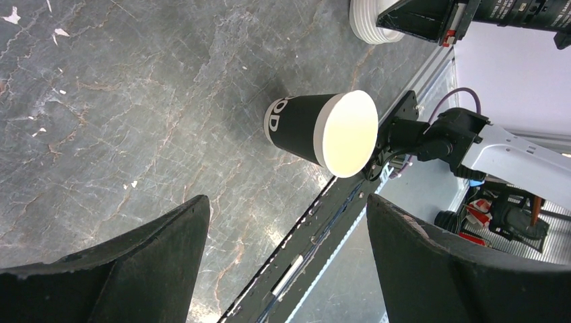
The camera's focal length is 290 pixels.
The matt dark paper cup sideways from the fingers: how far? Reply in plain English.
Answer:
Close to 1.2 inches to the right.
